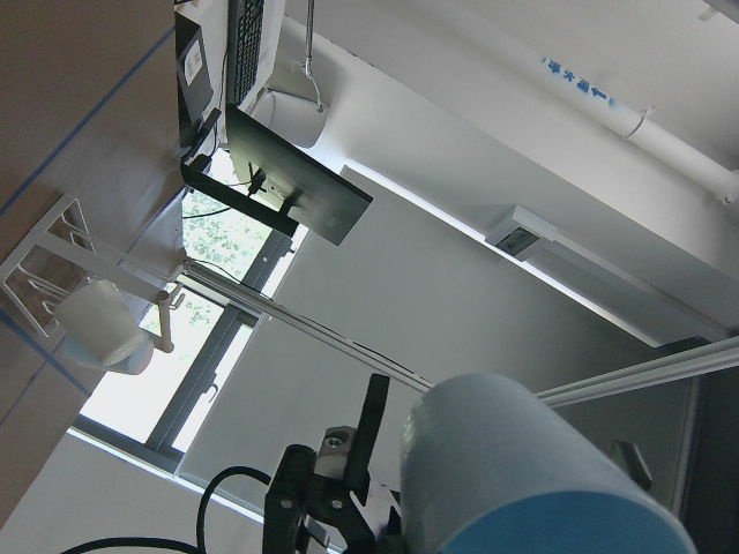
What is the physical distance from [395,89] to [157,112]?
5.502ft

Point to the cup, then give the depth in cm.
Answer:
[520,474], 16.5 cm

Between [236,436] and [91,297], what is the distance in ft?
6.297

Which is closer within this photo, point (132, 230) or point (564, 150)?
point (132, 230)

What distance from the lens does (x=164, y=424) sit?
2.504 meters

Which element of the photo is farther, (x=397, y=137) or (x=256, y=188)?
(x=397, y=137)

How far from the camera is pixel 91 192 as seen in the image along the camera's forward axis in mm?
720

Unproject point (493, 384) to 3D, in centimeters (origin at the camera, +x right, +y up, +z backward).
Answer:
(5.1, -4.3, -22.0)

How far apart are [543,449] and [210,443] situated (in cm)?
241.9

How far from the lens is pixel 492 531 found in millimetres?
174

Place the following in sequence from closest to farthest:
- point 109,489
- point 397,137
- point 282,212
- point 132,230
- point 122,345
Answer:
1. point 122,345
2. point 132,230
3. point 282,212
4. point 109,489
5. point 397,137

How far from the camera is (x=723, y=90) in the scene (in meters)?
2.459

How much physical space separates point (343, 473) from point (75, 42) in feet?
1.622

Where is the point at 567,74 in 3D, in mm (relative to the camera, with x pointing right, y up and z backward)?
(859, 895, -2333)

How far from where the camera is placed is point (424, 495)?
7.46 inches

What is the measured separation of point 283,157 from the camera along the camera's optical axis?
3.353 feet

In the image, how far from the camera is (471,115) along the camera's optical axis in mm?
2308

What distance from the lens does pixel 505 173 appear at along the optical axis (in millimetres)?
2480
